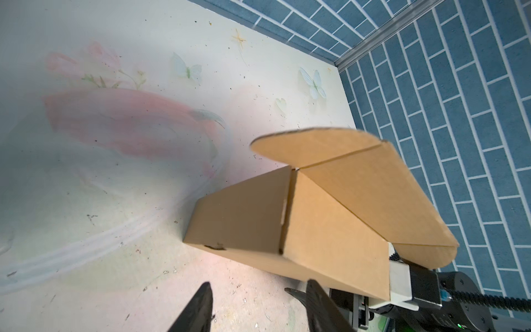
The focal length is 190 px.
Up or down in the image to point at the box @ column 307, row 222?

up

How far does the hand need to go straight ahead to be even with the box?

2.1 centimeters

How big is the sideways gap from the hand to the box, and which way?

right 2.7 centimeters

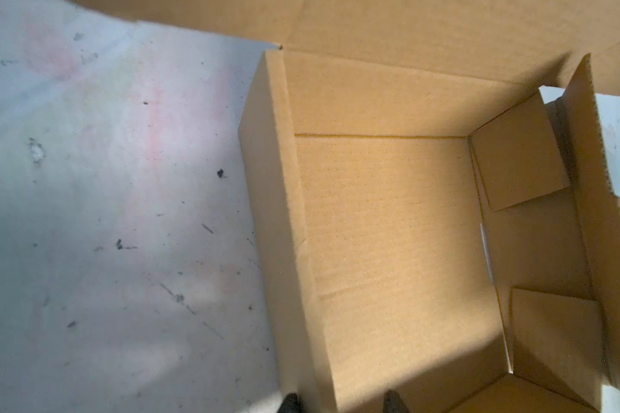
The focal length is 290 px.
How far does the hand need to go straight ahead to be even with the box @ column 451, row 280?

8.4 centimeters

How big is the sideways gap from the hand to the box @ column 451, row 280, and which way?

right 6.7 centimeters

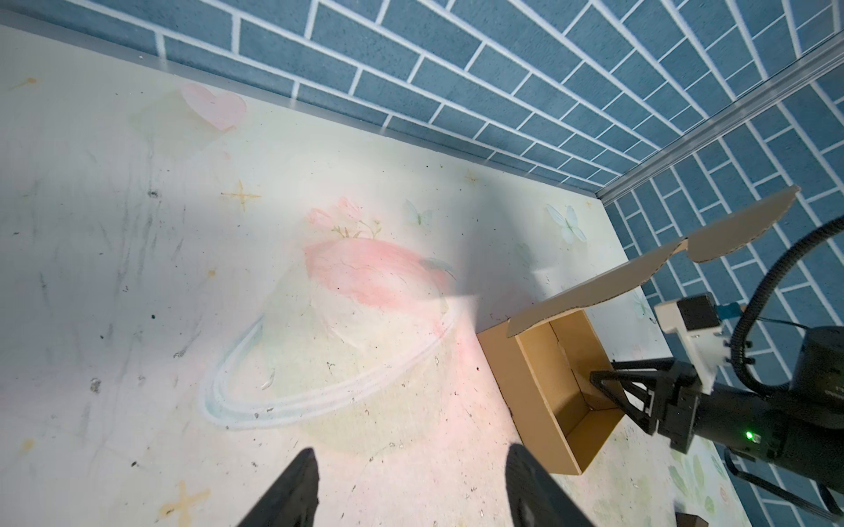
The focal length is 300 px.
How far does the hand need to go straight ahead to be even with the box @ column 543, row 350?

25.6 centimeters

How big is the sideways gap from the hand to the box @ column 543, row 350, and which way?

right 17.8 centimeters

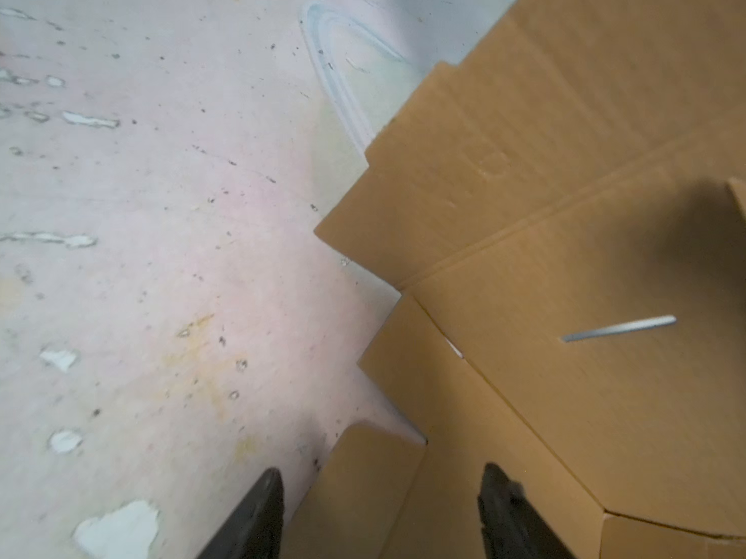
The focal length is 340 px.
How far does the hand need to go straight ahead to be even with the box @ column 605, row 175?

2.9 centimeters

How big is the sideways gap from the hand to the box, and which way?

right 5.9 centimeters

